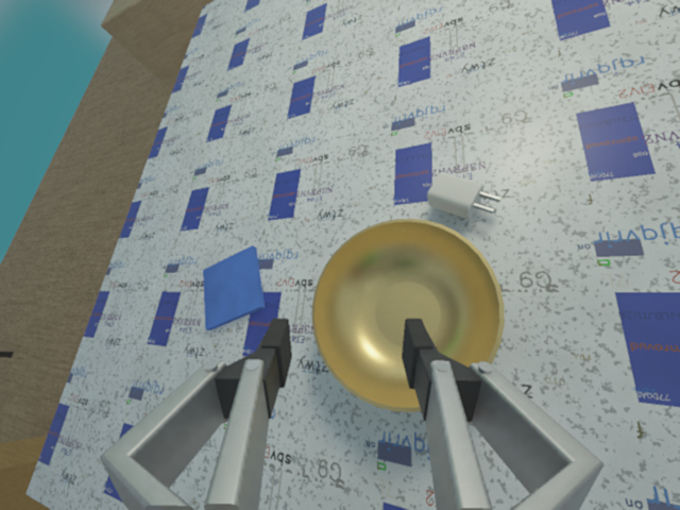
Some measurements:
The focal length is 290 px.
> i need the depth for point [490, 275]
Approximately 21.9 centimetres.
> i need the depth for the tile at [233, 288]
Approximately 37.2 centimetres.
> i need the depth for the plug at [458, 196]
Approximately 27.2 centimetres.
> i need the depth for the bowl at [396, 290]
Approximately 28.9 centimetres.
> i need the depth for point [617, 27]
Approximately 29.2 centimetres.
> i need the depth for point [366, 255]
Approximately 29.4 centimetres.
